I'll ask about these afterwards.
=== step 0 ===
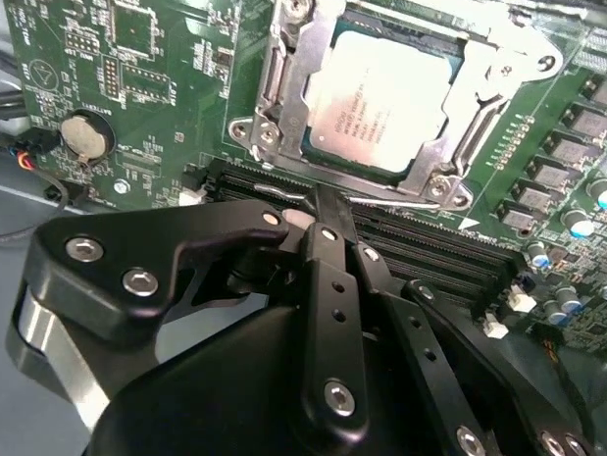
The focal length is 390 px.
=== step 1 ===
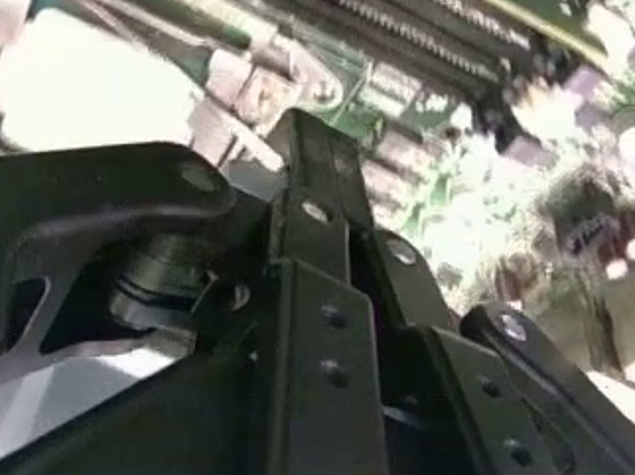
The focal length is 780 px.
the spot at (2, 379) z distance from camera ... 9.2 centimetres.
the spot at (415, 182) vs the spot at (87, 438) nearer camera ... The spot at (87, 438).
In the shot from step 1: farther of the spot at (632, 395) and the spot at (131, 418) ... The spot at (632, 395).
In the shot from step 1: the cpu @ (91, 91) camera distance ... 18.1 centimetres.
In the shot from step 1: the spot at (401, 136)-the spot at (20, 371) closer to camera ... The spot at (20, 371).
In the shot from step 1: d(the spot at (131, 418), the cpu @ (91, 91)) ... 12.4 centimetres.
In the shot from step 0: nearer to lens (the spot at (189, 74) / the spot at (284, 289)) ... The spot at (284, 289).
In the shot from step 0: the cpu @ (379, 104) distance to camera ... 13.5 centimetres.
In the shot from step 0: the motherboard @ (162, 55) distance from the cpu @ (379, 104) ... 8.4 centimetres.
